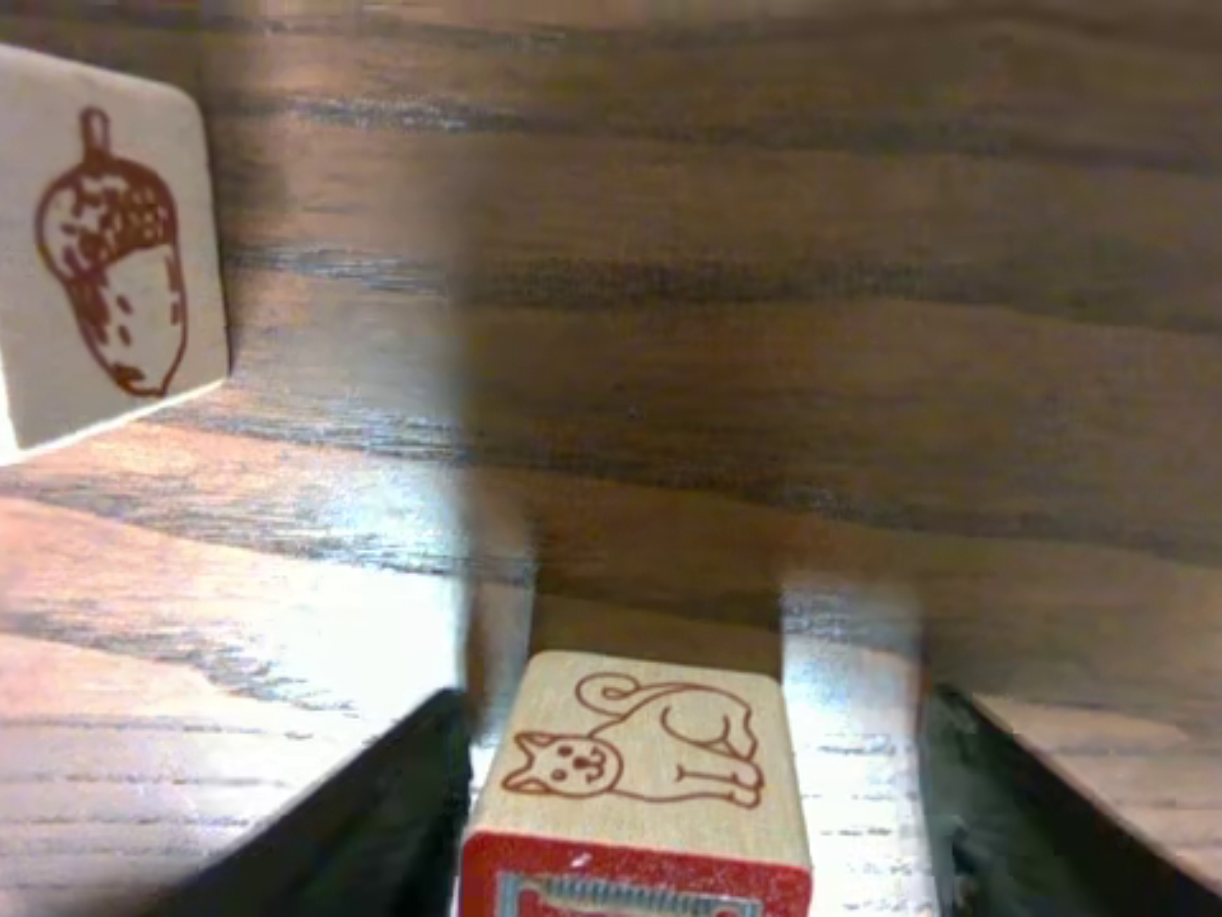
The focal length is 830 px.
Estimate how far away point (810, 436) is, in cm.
8.9
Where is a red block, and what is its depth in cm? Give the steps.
Location: (645, 762)
Edge pixels: (484, 783), (795, 783)
Size in the image = 795 − 484 = 311 px
True size ≈ 2.9 cm
Distance = focal length × true size / size in the image = 830 × 2.9 / 311 = 7.7 cm
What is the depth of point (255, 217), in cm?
8.3
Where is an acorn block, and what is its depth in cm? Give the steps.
Location: (29, 243)
Edge pixels: (50, 57), (50, 447)
Size in the image = 447 − 57 = 390 px
True size ≈ 3.0 cm
Distance = focal length × true size / size in the image = 830 × 3.0 / 390 = 6.4 cm
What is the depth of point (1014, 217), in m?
0.082
